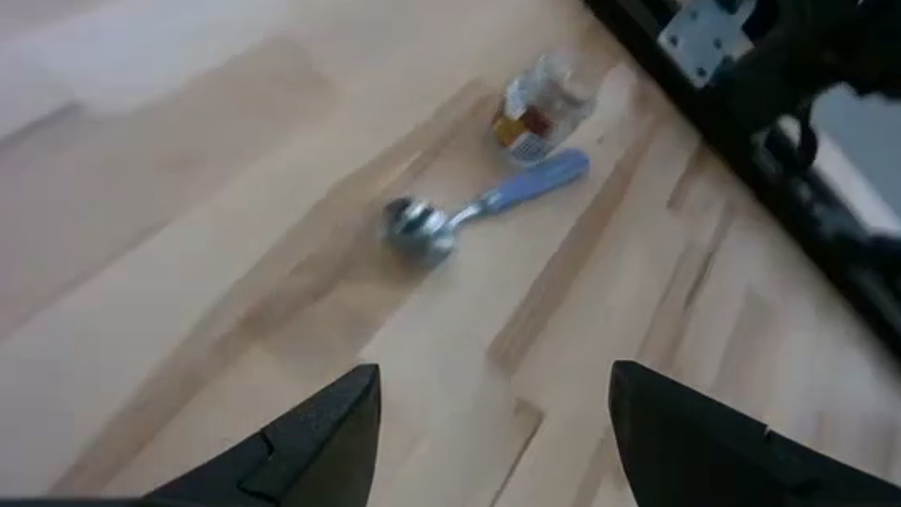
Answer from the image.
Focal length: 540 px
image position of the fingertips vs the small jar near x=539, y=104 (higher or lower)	Lower.
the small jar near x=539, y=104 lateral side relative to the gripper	Right.
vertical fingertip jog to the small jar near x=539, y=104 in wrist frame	Up 2 in.
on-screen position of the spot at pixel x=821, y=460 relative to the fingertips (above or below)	Below.
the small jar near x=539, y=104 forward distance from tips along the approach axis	7 in.
